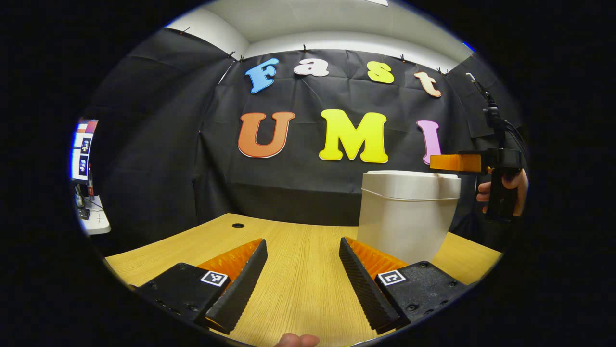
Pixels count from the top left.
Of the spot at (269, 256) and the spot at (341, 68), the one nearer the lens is the spot at (269, 256).
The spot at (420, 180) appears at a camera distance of 19 centimeters.
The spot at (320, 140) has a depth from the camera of 70 centimeters.
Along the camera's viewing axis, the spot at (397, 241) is 20 centimeters out.
